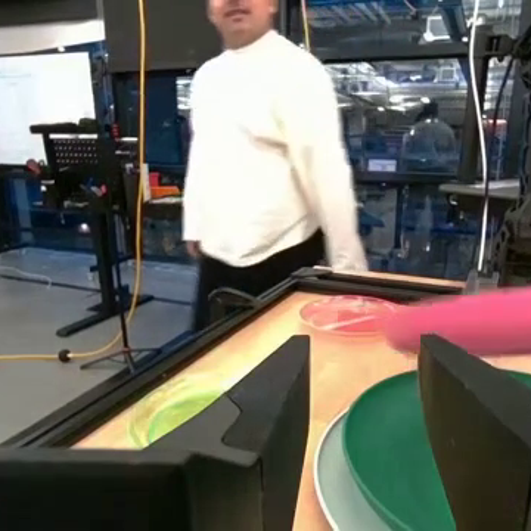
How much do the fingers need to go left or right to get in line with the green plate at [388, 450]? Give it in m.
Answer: 0.044 metres to the right
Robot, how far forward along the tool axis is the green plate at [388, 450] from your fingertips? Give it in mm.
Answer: 205 millimetres
